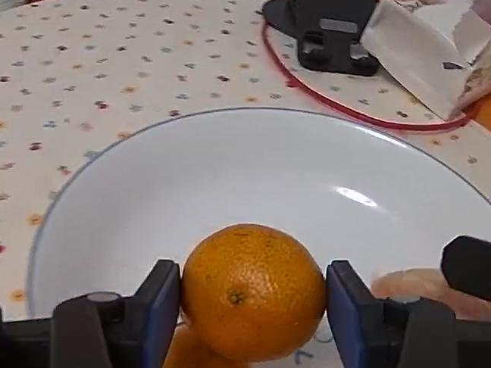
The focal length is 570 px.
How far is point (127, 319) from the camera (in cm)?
11.1
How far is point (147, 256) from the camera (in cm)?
24.2
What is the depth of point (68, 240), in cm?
21.5
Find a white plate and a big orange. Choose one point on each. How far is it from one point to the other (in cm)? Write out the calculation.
White plate: at (360, 195), depth ≈ 28.4 cm
Big orange: at (251, 284), depth ≈ 14.1 cm
Offset in the image plane ≈ 5.5 cm
Depth offset = 28.4 − 14.1 = 14.3 cm
Distance = √(offset in the image plane² + depth offset²) = √(5.5² + 14.3²) = 15.3 cm
